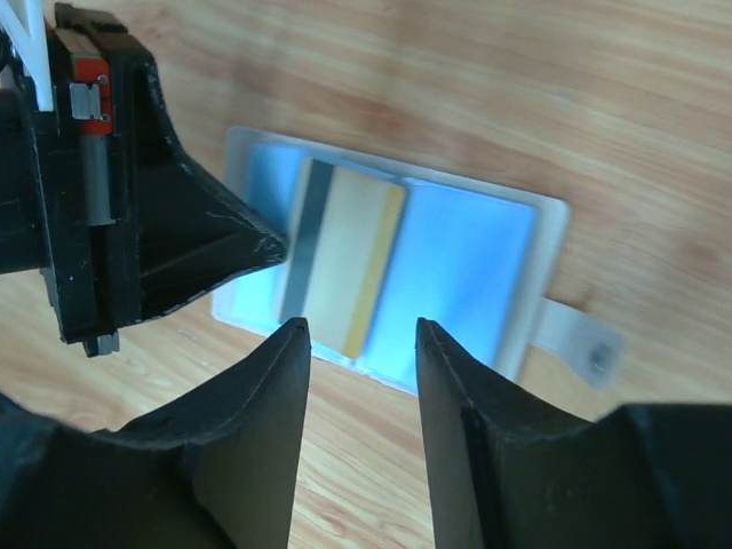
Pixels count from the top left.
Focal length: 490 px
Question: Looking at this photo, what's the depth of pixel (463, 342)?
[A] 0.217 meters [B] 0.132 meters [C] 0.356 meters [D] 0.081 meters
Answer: [A]

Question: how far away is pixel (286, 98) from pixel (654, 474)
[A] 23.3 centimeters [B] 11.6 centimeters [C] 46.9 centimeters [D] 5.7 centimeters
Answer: [A]

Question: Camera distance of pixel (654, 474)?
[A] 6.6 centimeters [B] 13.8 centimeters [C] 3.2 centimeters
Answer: [C]

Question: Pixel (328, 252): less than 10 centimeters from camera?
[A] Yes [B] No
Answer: [B]

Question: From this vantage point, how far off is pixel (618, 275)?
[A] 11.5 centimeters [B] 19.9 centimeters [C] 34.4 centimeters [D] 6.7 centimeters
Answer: [B]

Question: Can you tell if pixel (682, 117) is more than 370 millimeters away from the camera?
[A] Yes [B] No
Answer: [B]

